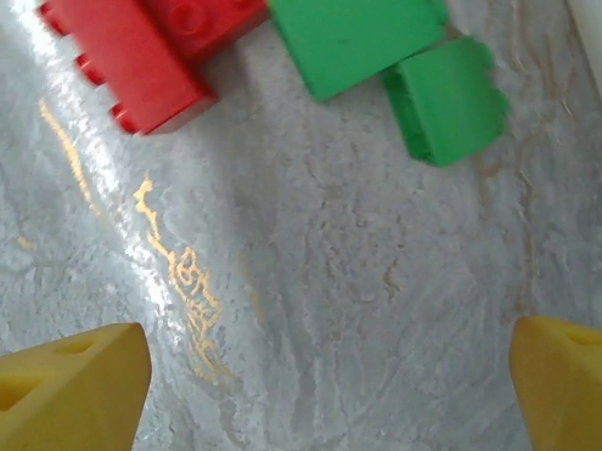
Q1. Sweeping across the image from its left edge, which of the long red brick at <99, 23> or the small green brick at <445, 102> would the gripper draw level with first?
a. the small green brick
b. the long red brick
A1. b. the long red brick

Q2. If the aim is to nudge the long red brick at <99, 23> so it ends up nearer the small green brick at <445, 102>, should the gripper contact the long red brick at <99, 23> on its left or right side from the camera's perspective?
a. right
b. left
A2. b. left

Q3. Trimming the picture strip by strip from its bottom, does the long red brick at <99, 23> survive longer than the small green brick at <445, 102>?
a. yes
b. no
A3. a. yes

